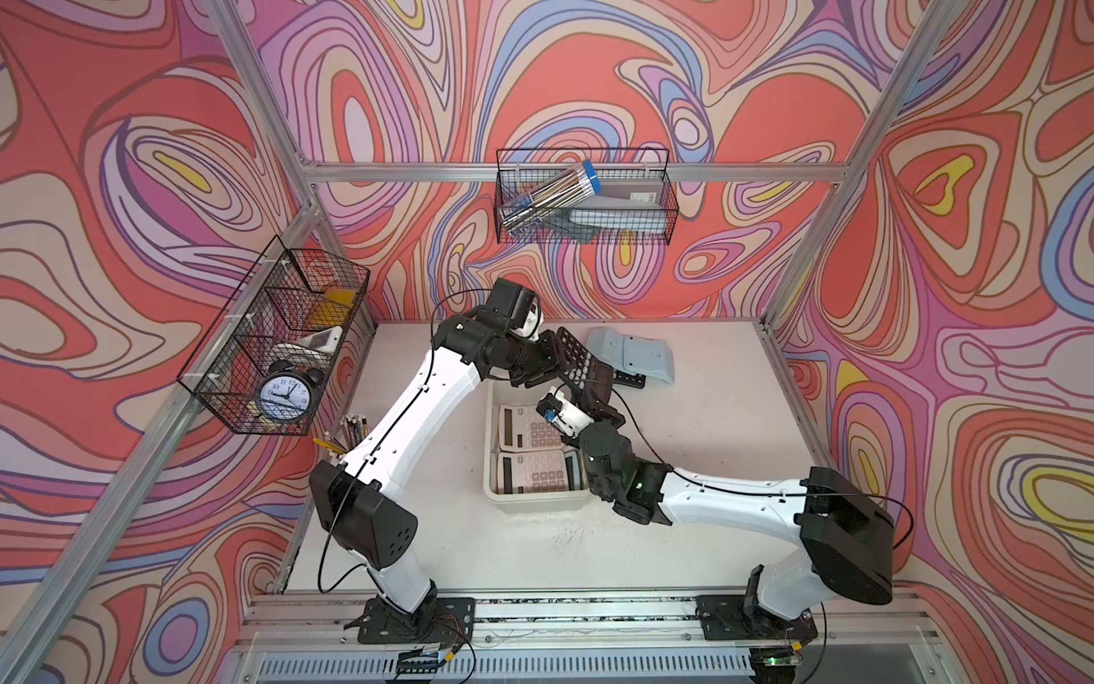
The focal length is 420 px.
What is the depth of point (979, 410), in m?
0.654
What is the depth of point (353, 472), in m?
0.443
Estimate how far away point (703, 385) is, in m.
1.088
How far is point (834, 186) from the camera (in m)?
0.933
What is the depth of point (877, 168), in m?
0.860
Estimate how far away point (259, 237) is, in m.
0.797
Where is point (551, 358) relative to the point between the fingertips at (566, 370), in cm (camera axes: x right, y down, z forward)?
-2.6, -2.1, -10.3
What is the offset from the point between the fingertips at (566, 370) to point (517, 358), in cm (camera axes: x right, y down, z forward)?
-7.8, -2.1, -13.7
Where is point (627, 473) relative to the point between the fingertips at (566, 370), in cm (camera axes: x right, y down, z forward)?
8.4, 14.6, -15.2
